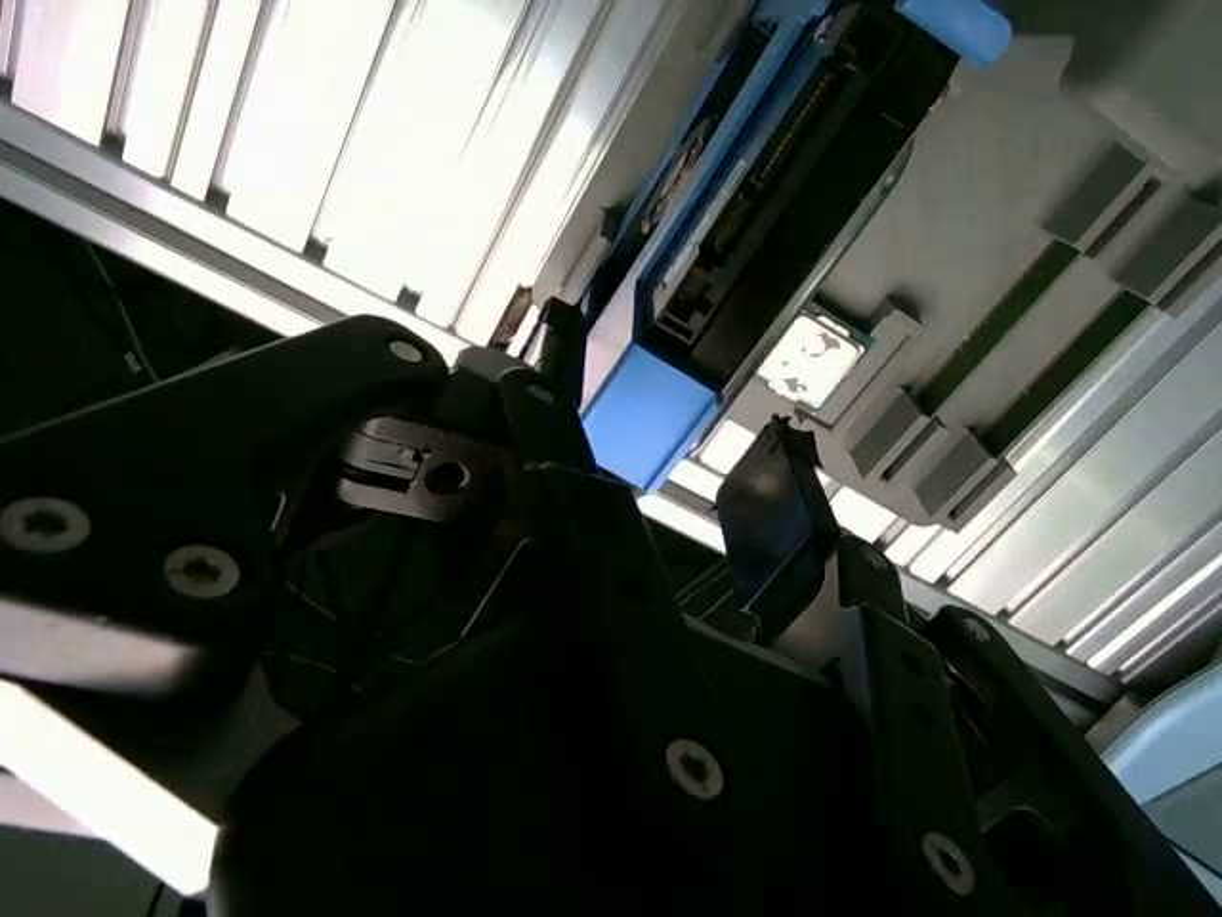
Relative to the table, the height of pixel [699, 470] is 0 inches.
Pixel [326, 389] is 8 inches above the table.
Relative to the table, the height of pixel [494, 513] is 8 inches.
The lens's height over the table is 11 inches.
